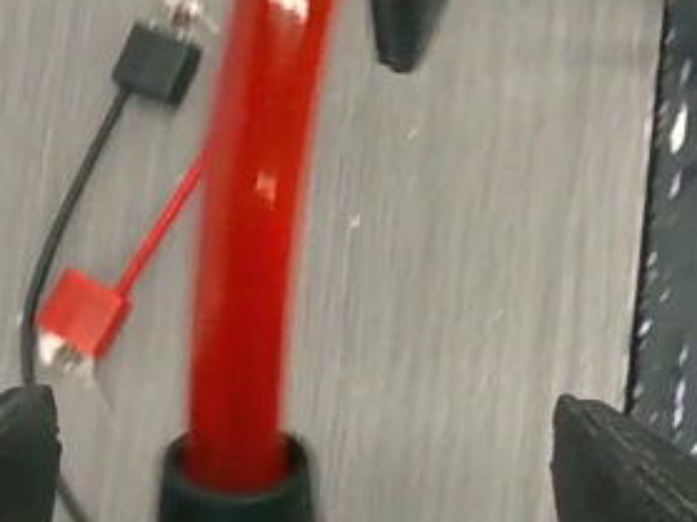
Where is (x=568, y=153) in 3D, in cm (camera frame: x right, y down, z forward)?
(10.0, -4.9, 49.6)

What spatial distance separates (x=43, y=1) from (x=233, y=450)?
458mm

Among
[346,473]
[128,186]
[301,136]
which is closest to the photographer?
[301,136]

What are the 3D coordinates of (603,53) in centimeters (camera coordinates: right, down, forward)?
(11.7, -9.6, 50.2)

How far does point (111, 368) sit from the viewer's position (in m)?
0.50

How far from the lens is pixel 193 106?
51.8 cm

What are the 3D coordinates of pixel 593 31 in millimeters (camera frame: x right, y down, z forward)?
(113, -107, 505)

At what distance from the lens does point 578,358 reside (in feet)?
1.58

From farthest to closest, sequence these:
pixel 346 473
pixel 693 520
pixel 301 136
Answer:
pixel 346 473 > pixel 301 136 > pixel 693 520

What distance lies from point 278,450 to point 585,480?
3.7 cm

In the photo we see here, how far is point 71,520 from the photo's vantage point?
0.49m

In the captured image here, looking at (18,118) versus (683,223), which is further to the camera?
(18,118)

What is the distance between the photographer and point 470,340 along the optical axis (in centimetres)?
48.7

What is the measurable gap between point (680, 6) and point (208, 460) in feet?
1.43

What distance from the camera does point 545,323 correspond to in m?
0.48

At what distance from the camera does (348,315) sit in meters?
0.49

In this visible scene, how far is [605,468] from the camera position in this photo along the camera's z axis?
121mm

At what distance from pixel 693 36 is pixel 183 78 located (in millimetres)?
237

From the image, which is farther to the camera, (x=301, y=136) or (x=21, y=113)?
(x=21, y=113)

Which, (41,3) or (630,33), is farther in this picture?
(41,3)

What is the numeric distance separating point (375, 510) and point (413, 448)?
1.27 inches

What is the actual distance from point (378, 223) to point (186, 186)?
9.3cm

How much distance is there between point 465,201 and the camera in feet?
1.63
